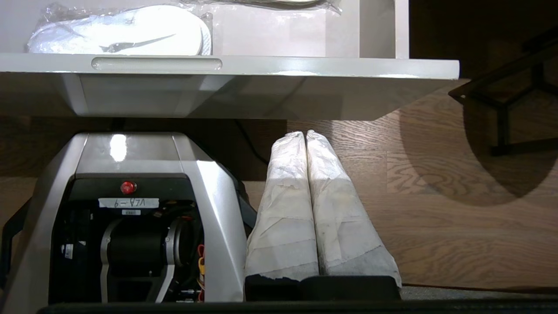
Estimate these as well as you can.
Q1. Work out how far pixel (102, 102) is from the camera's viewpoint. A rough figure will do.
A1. Roughly 37 centimeters.

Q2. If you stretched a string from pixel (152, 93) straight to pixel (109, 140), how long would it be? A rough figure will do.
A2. Roughly 36 centimeters.

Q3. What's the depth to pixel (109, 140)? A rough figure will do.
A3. Roughly 60 centimeters.

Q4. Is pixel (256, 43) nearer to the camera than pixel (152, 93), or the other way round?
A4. Pixel (152, 93).

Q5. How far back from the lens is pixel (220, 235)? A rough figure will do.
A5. Roughly 58 centimeters.

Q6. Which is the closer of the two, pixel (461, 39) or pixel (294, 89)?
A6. Pixel (294, 89).

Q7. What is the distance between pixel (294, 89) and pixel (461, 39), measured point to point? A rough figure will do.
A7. Roughly 82 centimeters.

